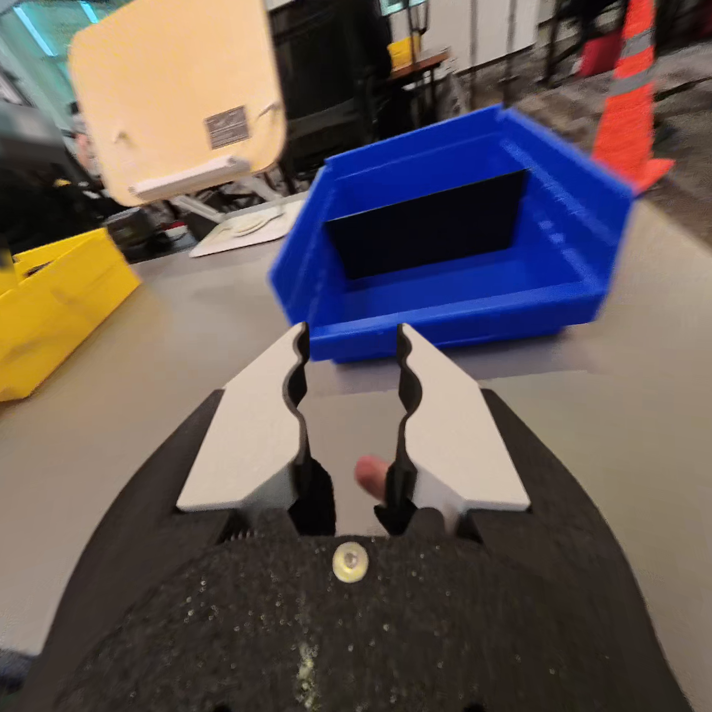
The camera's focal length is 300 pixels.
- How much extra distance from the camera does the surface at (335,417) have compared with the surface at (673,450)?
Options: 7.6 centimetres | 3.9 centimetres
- 7.6 centimetres
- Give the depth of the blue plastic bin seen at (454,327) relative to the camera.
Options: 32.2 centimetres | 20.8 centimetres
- 20.8 centimetres
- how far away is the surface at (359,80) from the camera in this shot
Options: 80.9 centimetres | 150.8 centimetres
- 150.8 centimetres
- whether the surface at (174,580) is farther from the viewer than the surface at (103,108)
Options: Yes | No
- No
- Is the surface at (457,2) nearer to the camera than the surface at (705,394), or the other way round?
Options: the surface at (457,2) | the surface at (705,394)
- the surface at (705,394)
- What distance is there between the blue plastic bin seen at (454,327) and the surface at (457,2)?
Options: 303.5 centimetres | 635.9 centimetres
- 635.9 centimetres
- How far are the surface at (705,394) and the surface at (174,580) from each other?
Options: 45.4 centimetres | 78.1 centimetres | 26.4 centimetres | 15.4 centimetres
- 26.4 centimetres
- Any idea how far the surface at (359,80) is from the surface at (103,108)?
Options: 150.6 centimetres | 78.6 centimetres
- 150.6 centimetres
